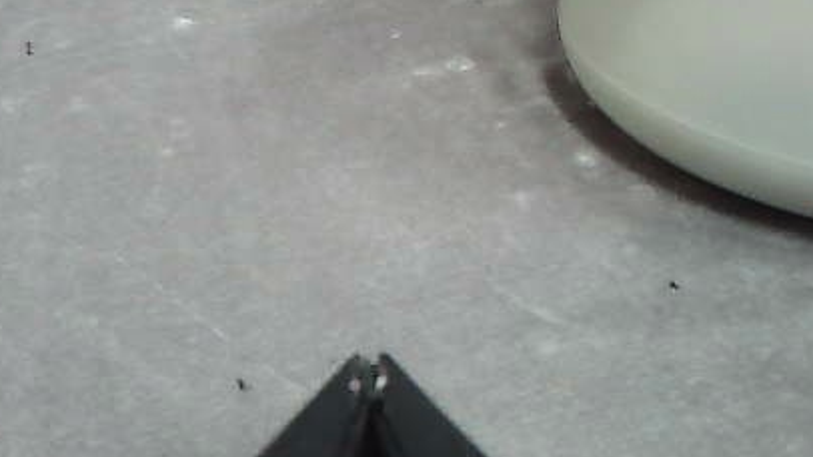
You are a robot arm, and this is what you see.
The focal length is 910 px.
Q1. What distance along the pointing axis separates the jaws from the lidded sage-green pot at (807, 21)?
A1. 0.160 metres.

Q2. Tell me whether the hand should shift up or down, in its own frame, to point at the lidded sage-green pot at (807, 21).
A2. Up.

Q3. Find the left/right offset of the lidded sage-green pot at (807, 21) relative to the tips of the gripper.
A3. Right 0.131 metres.

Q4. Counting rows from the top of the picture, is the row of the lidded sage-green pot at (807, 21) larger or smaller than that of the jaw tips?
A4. Smaller.

